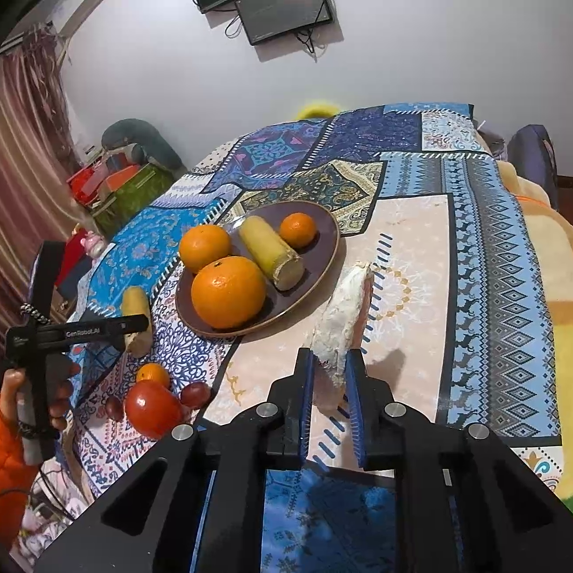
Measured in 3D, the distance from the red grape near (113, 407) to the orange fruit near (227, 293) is 0.172 m.
